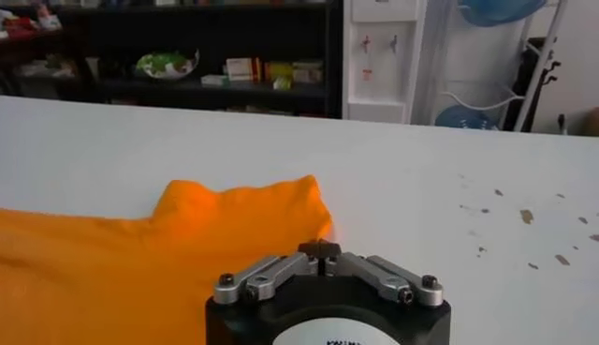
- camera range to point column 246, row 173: 0.316 m.
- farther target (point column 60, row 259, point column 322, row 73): Point column 322, row 73.
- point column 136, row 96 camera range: 2.016 m.
